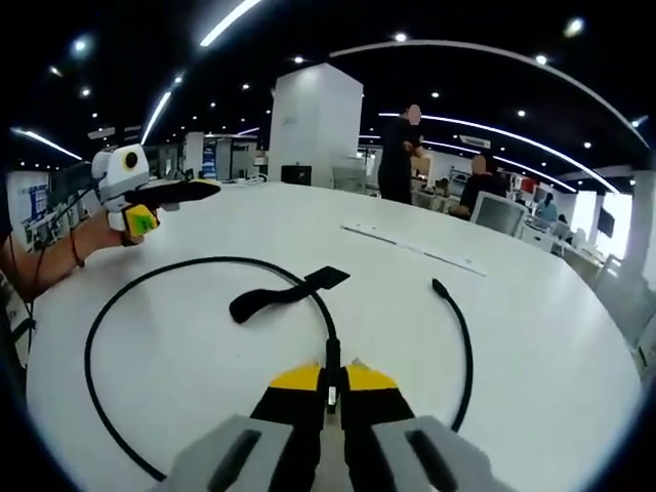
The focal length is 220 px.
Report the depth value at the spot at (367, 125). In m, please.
~4.67 meters.
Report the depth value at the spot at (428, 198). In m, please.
~2.08 meters.
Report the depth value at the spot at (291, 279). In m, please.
~0.23 meters.
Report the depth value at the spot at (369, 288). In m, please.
~0.23 meters.
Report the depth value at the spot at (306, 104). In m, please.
~2.37 meters.
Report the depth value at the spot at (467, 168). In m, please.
~4.71 meters.
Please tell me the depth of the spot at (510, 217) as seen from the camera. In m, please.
~1.10 meters.
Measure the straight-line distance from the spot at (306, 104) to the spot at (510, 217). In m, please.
~2.75 meters.
